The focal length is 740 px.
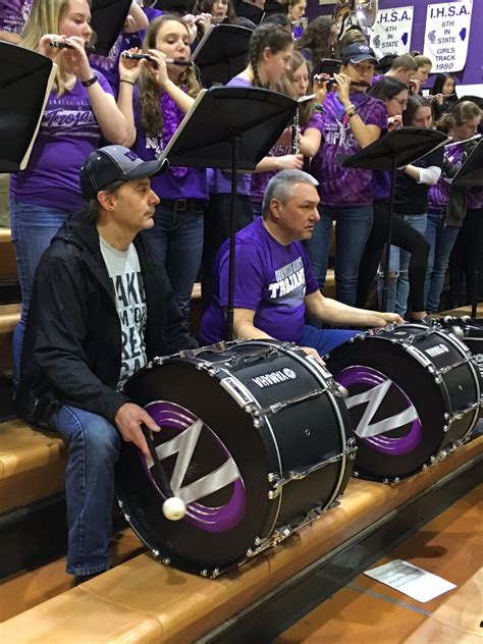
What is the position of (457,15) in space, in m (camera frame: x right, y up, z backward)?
(2.13, 3.03, -7.28)

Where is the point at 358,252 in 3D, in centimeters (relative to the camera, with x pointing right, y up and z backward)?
(59, 35, -374)

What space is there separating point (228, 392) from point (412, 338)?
1.07m

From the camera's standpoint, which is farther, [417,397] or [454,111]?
[454,111]

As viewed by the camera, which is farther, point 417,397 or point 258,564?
point 417,397

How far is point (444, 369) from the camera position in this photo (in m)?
2.65

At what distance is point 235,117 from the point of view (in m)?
2.43

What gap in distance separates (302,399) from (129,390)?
48 centimetres

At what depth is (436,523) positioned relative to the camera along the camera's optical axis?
3057mm

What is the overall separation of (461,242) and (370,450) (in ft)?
10.1

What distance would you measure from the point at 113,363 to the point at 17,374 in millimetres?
373

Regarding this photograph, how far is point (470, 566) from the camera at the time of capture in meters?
2.69

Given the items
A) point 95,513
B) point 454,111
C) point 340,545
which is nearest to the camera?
point 95,513

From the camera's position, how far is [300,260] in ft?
9.78

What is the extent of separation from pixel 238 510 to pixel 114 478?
0.38 m

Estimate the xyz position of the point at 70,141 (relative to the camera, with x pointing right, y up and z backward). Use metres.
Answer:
(-0.56, 0.59, -2.41)

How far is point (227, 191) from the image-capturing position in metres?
3.14

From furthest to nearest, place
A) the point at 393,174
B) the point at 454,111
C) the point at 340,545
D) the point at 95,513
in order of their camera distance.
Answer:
the point at 454,111
the point at 393,174
the point at 340,545
the point at 95,513

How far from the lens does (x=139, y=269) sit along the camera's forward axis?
2.31 m

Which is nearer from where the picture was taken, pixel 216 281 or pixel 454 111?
pixel 216 281

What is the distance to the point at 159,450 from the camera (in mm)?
1988

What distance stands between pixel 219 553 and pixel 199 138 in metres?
1.30

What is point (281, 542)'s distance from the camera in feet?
6.95
